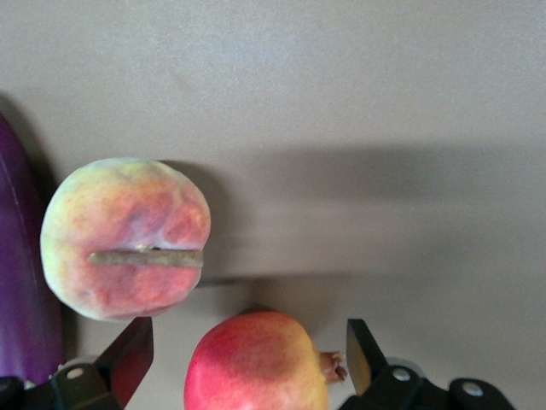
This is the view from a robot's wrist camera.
Question: If the red pomegranate-like fruit at pixel column 257, row 368 drifted to the right in the image and the peach at pixel column 126, row 240 didn't move, would the two get closer horizontally?
(1) no
(2) yes
Answer: 1

Question: To drag the peach at pixel column 126, row 240 away from the red pomegranate-like fruit at pixel column 257, row 368, should I pull it rightward in the picture?
(1) yes
(2) no
Answer: 2

Question: With image rows numbered from the top starting at zero, is the row number of the peach at pixel column 126, row 240 smaller than that of the red pomegranate-like fruit at pixel column 257, row 368?
(1) no
(2) yes
Answer: 2

Question: If you crop this photo from the top edge downward, is the red pomegranate-like fruit at pixel column 257, row 368 the last of the two to be cut away, compared with the peach at pixel column 126, row 240?
(1) no
(2) yes
Answer: 2

